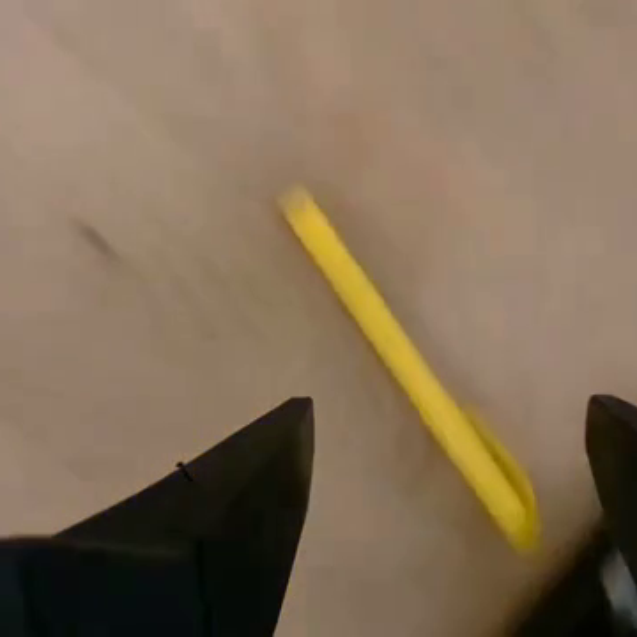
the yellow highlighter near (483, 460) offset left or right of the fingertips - right by 2 centimeters
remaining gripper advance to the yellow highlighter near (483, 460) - 6 centimeters
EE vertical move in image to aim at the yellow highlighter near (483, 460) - down
